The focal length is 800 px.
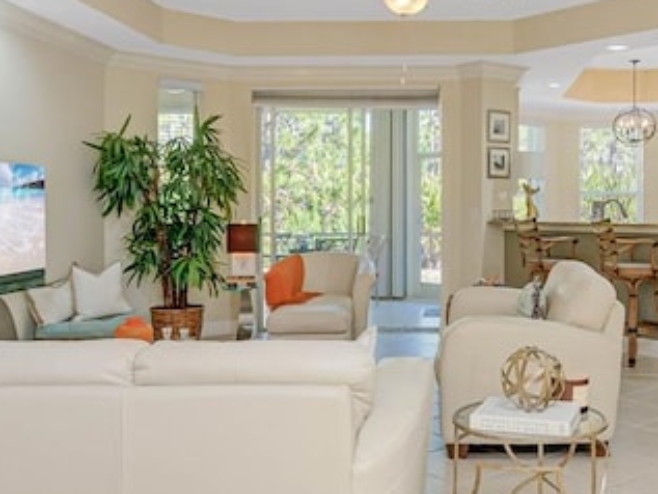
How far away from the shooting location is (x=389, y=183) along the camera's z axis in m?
10.1

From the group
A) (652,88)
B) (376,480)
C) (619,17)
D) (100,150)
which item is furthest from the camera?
(652,88)

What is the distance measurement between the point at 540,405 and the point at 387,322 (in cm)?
585

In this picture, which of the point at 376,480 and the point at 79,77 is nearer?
the point at 376,480

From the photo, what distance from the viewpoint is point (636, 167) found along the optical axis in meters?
10.4

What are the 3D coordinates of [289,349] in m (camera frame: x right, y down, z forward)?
(-0.11, 0.30, 2.44)

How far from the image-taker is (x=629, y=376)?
5.76 m

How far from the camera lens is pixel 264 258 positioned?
28.3 feet

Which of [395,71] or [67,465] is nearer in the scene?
[67,465]

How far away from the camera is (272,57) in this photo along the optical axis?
23.1ft

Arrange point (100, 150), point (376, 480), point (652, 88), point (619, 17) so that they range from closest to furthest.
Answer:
point (376, 480)
point (619, 17)
point (100, 150)
point (652, 88)

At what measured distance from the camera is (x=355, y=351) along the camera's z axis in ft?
8.06

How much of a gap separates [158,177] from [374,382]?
4.59 m

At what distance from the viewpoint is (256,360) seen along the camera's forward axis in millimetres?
2430

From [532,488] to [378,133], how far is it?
22.3 ft

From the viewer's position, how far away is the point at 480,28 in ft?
21.9

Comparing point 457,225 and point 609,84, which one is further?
point 609,84

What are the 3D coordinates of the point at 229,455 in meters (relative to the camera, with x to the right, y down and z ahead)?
(-0.27, 0.59, 2.38)

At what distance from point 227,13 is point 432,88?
202 cm

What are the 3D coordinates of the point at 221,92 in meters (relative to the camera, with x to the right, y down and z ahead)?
(-1.00, -1.46, 7.65)

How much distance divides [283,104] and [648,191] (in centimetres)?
545

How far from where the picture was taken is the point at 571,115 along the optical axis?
10.4 metres

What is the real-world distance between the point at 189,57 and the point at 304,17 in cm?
111
